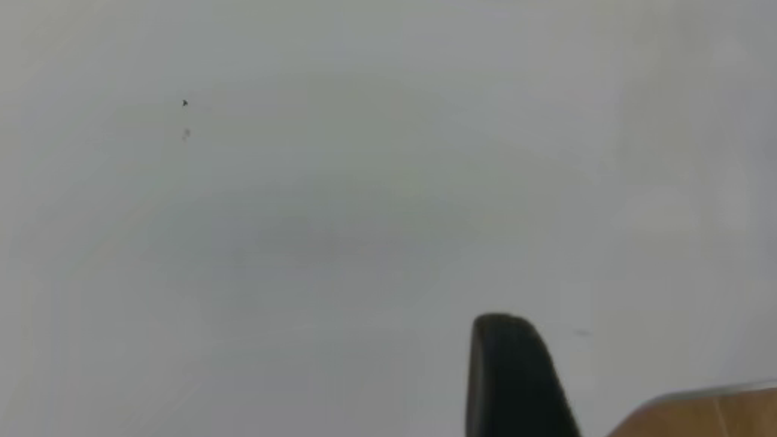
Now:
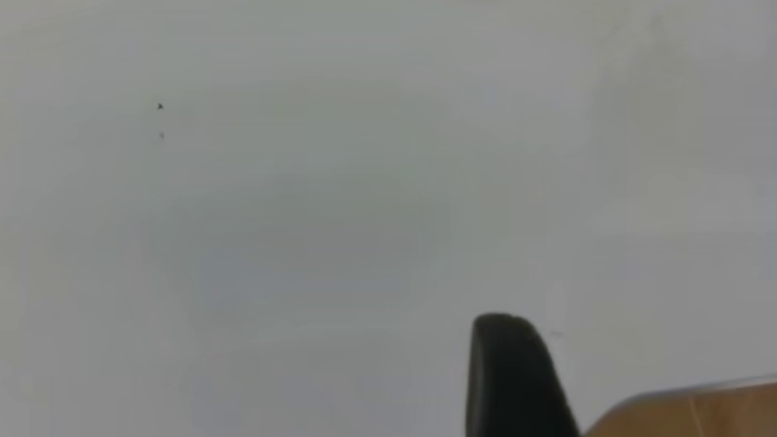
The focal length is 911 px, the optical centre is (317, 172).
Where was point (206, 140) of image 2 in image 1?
[229, 137]
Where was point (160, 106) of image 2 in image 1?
[182, 104]
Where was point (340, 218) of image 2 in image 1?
[362, 216]
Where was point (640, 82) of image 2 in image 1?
[667, 81]
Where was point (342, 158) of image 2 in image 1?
[365, 156]
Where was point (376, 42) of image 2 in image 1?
[400, 39]
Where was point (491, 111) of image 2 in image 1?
[515, 109]
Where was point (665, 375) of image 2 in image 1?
[689, 377]
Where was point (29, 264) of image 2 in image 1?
[53, 258]
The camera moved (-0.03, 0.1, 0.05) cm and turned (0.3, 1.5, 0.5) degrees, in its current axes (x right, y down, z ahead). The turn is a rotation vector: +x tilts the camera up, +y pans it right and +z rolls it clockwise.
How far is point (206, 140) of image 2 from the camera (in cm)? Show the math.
Same point in image 1: (229, 137)
Lens distortion: small
With the camera's turn undone = (229, 137) rotated by (-0.3, -1.5, -0.5) degrees = (205, 143)
Disparity in y = 143 - 140 = 3 px, too small to triangulate
Depth ≈ 54.1 cm
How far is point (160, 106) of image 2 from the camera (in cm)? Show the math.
Same point in image 1: (182, 104)
Lens distortion: small
With the camera's turn undone = (182, 104) rotated by (-0.3, -1.5, -0.5) degrees = (157, 110)
Disparity in y = 110 - 106 = 4 px, too small to triangulate
Depth ≈ 55.3 cm
